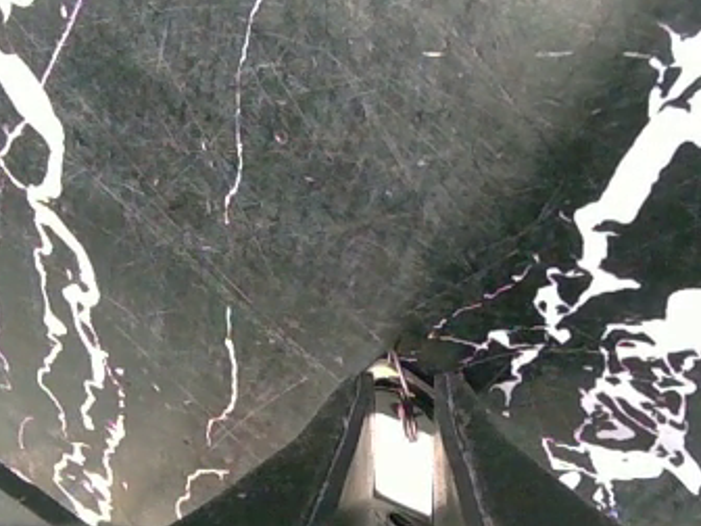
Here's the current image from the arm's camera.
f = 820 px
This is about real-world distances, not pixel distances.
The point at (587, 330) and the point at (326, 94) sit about 6 centimetres from each other.
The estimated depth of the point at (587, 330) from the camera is 13 centimetres.
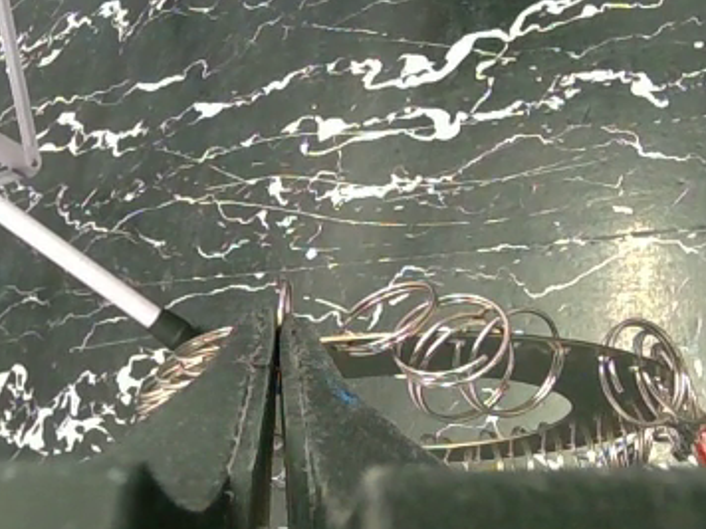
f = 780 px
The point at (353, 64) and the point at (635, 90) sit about 17 centimetres from each other.
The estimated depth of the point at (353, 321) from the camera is 41 centimetres.
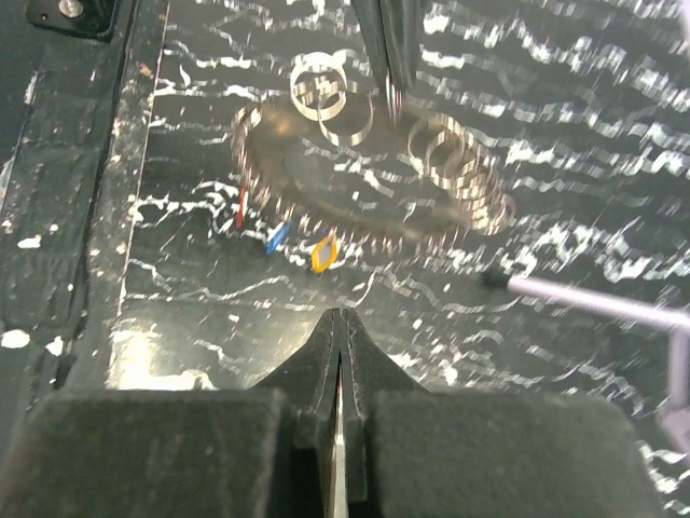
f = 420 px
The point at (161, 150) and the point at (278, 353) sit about 21 centimetres from each other.
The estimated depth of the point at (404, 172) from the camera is 44 centimetres.
